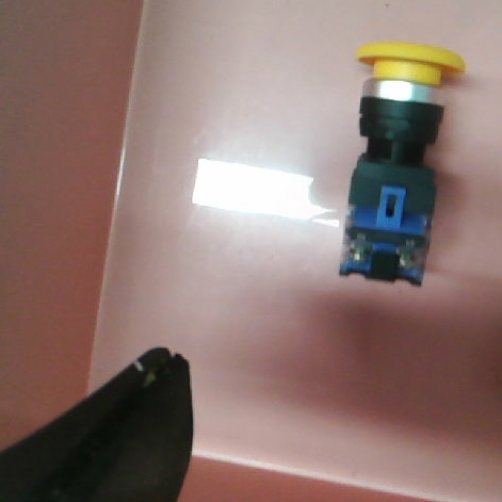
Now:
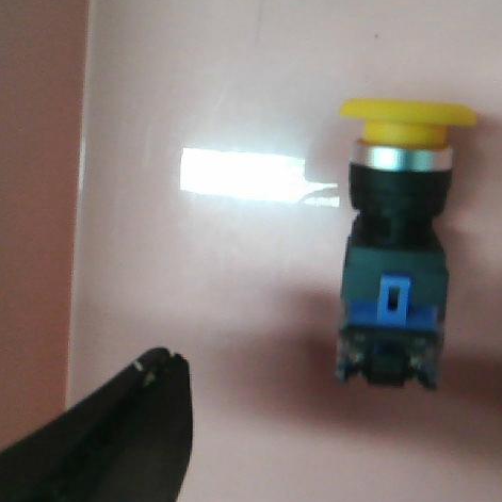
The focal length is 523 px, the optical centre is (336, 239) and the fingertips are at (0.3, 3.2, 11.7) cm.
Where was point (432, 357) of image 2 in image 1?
[419, 262]
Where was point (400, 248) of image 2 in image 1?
[398, 165]
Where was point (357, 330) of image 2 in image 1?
[359, 231]
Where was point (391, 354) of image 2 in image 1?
[386, 253]
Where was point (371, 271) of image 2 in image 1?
[374, 182]
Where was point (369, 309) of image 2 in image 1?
[370, 215]
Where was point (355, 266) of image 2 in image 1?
[361, 178]
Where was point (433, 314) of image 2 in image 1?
[422, 222]
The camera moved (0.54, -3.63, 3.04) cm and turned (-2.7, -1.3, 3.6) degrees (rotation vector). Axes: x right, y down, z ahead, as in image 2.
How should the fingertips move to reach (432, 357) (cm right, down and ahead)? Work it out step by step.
Match in image 1: (419, 262)
Lens distortion: small
Corrected for the turn = (419, 262) rotated by (2.7, 1.3, -3.6) degrees = (432, 232)
Parallax in y = 232 − 357 = -125 px
Pixels from centre = 232 − 239 = -7 px
Depth = (focal length × move down − pixels from centre × move ahead) / parallax = (523 × (-3.63) − (-7) × 3.04) / (-125) = (-1898.49 − (-21.28)) / (-125) = -1877.21 / (-125) = 15.0 cm
Right of the camera = (x − centre x) × depth / focal length = (432 − 336) × 15.0 / 523 = 2.8 cm
Down from the camera = (y − centre y) × depth / focal length = (357 − 239) × 15.0 / 523 = 3.4 cm
Offset = (right, down, depth) − fingertips = (2.8, 3.4, 15.0) − (0.3, 3.2, 11.7) = (2.5, 0.2, 3.3) cm
Is that point where the fingertips would close? no
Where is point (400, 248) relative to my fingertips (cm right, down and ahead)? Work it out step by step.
Match in image 1: (398, 165)
Lens distortion: small
Corrected for the turn = (398, 165) rotated by (2.7, 1.3, -3.6) degrees = (405, 135)
Parallax in y = 135 − 248 = -113 px
Pixels from centre = 135 − 239 = -104 px
Depth = (focal length × move down − pixels from centre × move ahead) / parallax = (523 × (-3.63) − (-104) × 3.04) / (-113) = (-1898.49 − (-316.16)) / (-113) = -1582.33 / (-113) = 14.0 cm
Right of the camera = (x − centre x) × depth / focal length = (400 − 336) × 14.0 / 523 = 1.7 cm
Down from the camera = (y − centre y) × depth / focal length = (248 − 239) × 14.0 / 523 = 0.2 cm
Offset = (right, down, depth) − fingertips = (1.7, 0.2, 14.0) − (0.3, 3.2, 11.7) = (1.4, -3.0, 2.3) cm
Is that point where the fingertips would close? no
